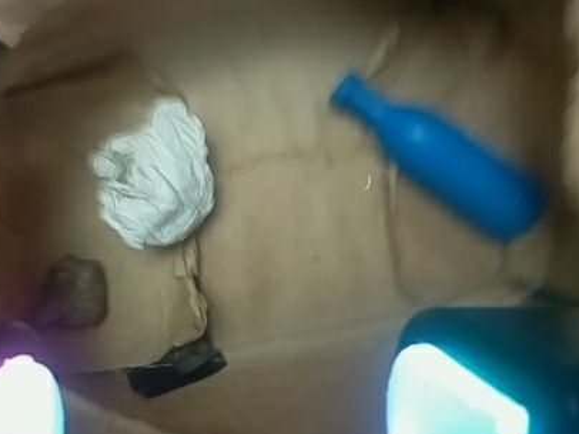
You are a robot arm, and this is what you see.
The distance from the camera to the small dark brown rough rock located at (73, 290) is 21.6 cm.
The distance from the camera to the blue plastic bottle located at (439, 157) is 22.5 cm.
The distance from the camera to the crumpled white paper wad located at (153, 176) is 19.1 cm.
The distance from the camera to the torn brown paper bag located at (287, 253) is 24.4 cm.
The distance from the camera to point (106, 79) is 22.2 cm.
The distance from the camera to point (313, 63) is 23.8 cm.
